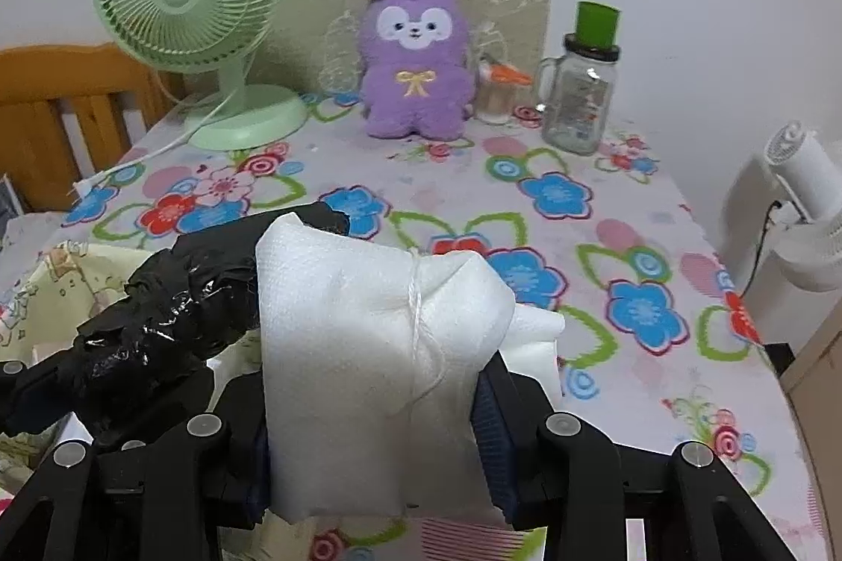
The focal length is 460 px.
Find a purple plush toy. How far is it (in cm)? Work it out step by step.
Pixel: (416, 86)
Opposite edges: (364, 60), (465, 55)
Size in the image = √((465 - 364)² + (60 - 55)²) = 101 px
Physical size ≈ 12.5 cm
Depth = focal length × physical size / size in the image = 460 × 12.5 / 101 = 56.9 cm
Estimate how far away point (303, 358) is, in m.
0.093
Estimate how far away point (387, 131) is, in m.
0.552
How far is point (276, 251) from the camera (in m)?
0.104
